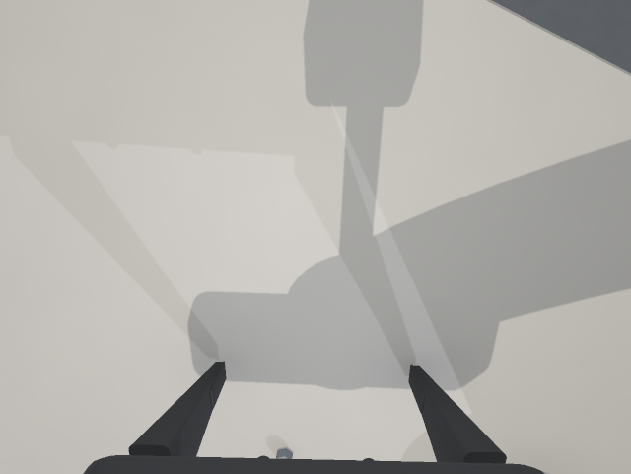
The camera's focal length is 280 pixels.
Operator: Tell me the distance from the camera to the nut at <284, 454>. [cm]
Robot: 16.7cm.
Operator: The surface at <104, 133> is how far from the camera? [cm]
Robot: 12.5cm.
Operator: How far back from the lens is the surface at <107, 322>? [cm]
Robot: 15.1cm.
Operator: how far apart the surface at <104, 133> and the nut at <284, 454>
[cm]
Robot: 19.5cm.
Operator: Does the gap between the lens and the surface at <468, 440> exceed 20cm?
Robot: No.
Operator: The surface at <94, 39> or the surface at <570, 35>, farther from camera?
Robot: The surface at <570, 35>.
